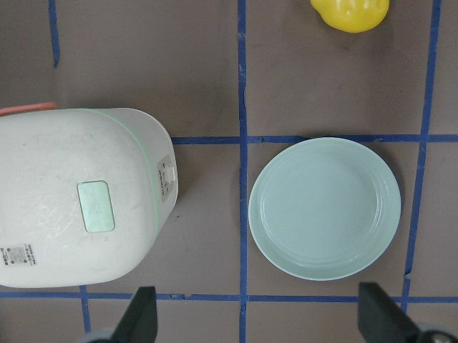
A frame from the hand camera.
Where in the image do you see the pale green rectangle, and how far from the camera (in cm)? (96,207), 28 centimetres
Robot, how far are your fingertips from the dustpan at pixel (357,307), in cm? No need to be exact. No dustpan in view, so I can't say.
